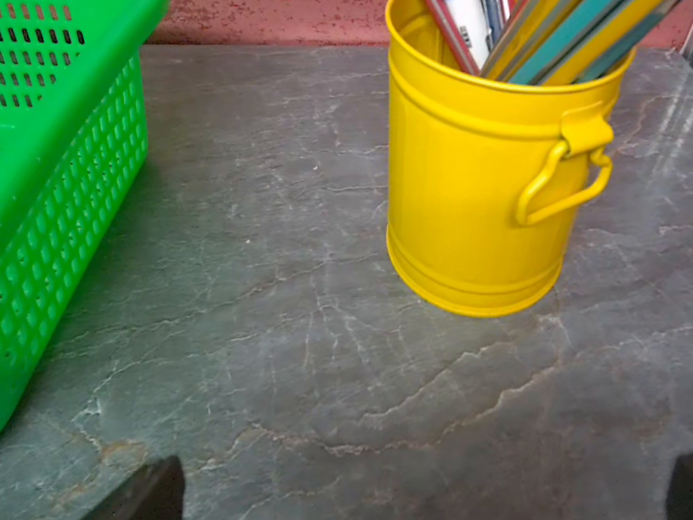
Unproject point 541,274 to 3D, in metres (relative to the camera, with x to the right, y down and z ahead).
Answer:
(0.088, 0.006, 0.221)

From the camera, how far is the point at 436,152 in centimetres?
18.2

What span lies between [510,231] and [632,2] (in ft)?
0.306

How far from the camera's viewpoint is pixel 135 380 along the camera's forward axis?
22.8 cm

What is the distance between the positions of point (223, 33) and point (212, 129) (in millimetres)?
151

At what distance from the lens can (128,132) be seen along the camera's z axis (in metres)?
0.277

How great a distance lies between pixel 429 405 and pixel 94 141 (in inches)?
7.04

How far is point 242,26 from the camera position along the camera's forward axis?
1.428 ft

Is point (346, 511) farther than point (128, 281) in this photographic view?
No

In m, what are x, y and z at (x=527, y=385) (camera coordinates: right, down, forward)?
(0.078, 0.049, 0.213)

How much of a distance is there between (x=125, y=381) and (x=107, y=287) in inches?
1.98

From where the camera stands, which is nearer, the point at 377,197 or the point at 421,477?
the point at 421,477

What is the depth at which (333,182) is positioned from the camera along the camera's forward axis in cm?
29.7

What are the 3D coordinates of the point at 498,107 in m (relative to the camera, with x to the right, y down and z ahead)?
(0.050, -0.046, 0.156)

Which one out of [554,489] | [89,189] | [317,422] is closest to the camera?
[554,489]

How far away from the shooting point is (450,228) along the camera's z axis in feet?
0.670

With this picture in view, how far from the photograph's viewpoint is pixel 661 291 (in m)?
0.236

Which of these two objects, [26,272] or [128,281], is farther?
[128,281]

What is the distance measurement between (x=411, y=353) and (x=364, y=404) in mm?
29

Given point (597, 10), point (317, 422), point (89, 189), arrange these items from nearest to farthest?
point (597, 10)
point (317, 422)
point (89, 189)

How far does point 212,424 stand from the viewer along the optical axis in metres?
0.215

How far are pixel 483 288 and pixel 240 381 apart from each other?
0.356ft

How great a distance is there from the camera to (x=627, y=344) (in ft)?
0.726
